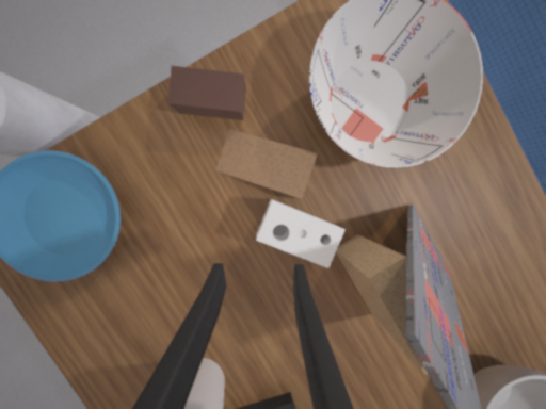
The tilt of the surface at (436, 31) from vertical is 33 degrees.
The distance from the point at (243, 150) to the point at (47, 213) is 0.226m.
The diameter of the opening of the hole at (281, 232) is 0.017m.
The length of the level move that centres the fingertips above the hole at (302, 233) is 0.041m.
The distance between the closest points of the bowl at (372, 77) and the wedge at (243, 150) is 0.022m.
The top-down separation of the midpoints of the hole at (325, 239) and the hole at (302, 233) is 0.023m.
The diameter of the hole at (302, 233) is 0.008m.
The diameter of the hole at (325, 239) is 0.011m.
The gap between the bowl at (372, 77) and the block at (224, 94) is 0.066m.
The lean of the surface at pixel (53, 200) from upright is 90 degrees.
